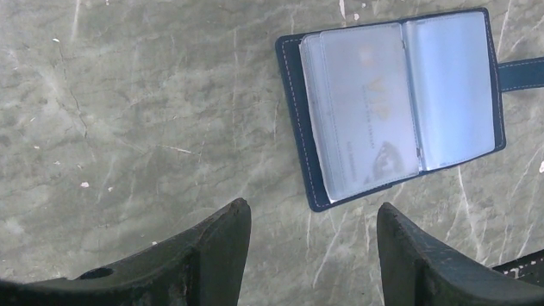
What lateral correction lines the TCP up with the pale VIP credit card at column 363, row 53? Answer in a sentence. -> In the left-right direction, the pale VIP credit card at column 363, row 53 is displaced from the claw by 1.0 inches to the right.
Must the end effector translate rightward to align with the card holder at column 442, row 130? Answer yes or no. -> Yes.
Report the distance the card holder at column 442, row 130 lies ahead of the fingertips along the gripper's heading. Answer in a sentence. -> The approach-axis offset between the TCP and the card holder at column 442, row 130 is 3.6 inches.
